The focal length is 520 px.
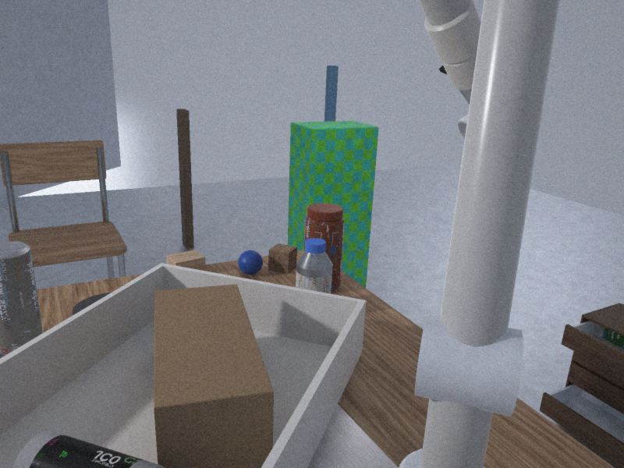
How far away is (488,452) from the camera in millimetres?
513

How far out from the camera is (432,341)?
0.376 metres

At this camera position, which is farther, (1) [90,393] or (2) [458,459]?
(1) [90,393]

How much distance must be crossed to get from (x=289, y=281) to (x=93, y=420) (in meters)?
0.413

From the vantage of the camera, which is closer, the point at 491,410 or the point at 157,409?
the point at 491,410

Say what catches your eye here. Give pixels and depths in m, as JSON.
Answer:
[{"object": "box", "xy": [209, 381], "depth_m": 0.460}, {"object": "can", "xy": [17, 297], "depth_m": 0.615}, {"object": "ball", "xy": [249, 262], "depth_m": 0.877}, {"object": "cube", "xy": [282, 258], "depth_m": 0.905}]

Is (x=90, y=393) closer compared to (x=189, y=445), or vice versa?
(x=189, y=445)

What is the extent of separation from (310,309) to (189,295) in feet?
0.509

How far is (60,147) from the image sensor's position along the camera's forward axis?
7.567ft

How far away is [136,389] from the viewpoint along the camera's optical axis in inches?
22.85

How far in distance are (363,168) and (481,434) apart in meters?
2.113

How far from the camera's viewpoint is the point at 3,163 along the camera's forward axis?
2.210 m

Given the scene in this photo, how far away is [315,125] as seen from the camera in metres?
2.353

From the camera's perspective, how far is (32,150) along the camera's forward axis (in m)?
2.258

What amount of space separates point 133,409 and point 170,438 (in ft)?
0.431

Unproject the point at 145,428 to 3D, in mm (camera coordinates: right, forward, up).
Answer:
(-167, 521, -196)

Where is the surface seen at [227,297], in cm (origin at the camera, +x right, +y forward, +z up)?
(-10.1, 62.0, -7.6)

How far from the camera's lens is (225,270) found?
0.916 metres
